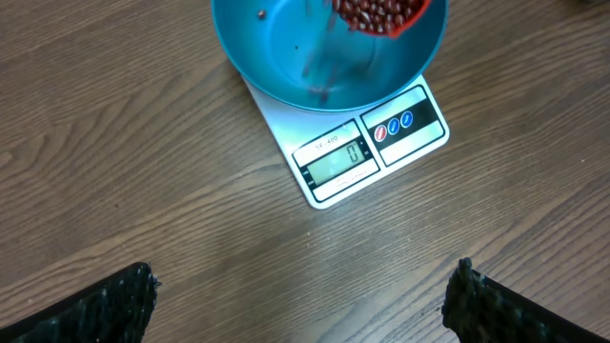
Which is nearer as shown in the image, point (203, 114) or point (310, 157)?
point (310, 157)

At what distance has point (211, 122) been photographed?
30.9 cm

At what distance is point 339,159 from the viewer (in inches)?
11.38

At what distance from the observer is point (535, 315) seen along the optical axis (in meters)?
0.065

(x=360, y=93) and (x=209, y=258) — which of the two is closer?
(x=360, y=93)

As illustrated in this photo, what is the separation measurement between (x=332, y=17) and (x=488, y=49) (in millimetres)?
173

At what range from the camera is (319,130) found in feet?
0.944

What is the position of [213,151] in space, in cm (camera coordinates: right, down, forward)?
(-9.2, -2.1, 30.7)

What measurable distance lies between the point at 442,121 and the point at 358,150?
3.40 inches

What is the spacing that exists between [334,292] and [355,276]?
0.025 m

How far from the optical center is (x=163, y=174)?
0.997 ft

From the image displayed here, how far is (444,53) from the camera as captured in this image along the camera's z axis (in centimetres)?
32.0

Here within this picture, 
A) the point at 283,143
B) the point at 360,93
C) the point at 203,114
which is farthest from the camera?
the point at 203,114

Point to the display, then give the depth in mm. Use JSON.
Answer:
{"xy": [334, 162], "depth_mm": 289}

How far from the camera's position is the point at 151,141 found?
307mm

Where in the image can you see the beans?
(377, 13)

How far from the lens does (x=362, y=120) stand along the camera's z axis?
11.42 inches

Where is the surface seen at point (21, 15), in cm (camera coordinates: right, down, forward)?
(-29.5, -16.2, 31.8)

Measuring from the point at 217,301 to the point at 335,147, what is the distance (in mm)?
184
